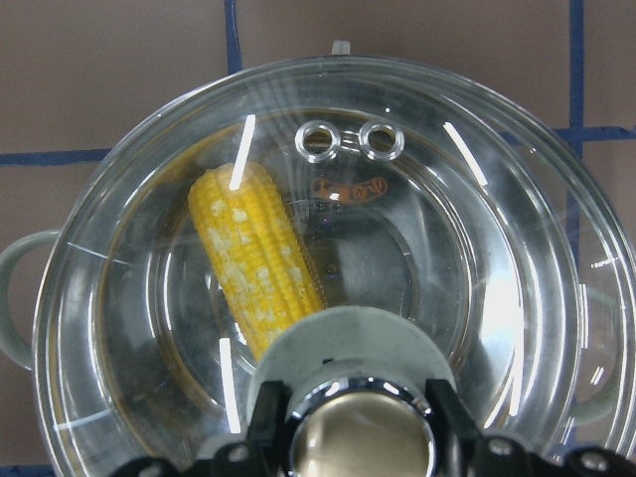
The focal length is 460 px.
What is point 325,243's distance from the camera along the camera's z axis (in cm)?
29.5

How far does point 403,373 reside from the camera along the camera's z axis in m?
0.146

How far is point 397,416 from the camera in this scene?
126mm

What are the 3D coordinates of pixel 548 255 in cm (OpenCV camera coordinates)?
(10.3, 0.8, 20.8)

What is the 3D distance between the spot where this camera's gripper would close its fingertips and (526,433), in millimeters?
110

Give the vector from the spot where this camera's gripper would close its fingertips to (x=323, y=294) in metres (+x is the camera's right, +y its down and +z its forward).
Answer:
(-0.010, -0.023, 0.121)

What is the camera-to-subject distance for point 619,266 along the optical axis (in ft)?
0.615

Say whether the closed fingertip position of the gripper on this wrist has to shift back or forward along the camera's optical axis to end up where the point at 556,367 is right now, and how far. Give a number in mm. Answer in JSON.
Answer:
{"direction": "forward", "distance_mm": 53}

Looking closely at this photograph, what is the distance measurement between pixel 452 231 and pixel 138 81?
23.8 centimetres

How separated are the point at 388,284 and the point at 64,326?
18.4cm

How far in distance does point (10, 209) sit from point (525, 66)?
0.383 meters

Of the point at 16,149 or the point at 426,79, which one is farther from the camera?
the point at 16,149

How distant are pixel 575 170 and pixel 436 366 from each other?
0.324ft

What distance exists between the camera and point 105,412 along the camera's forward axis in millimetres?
209

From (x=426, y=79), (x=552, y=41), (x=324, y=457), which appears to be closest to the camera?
(x=324, y=457)

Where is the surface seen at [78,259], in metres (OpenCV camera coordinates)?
(-0.102, 0.009, 0.194)

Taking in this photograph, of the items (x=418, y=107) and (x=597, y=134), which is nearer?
(x=418, y=107)

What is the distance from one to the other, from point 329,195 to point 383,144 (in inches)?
2.39

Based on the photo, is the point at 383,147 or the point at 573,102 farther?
the point at 573,102

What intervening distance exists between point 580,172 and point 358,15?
204 millimetres

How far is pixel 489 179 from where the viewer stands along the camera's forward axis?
8.25 inches

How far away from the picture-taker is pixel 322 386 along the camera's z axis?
0.430 feet

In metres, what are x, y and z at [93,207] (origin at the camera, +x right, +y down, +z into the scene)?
(-0.094, -0.013, 0.193)

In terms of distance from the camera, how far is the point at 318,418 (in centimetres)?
12.7

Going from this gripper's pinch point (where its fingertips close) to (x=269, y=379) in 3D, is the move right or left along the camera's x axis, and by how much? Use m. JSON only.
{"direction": "left", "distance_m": 0.028}

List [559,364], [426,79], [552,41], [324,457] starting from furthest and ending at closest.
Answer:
[552,41] → [559,364] → [426,79] → [324,457]

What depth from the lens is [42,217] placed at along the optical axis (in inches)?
13.26
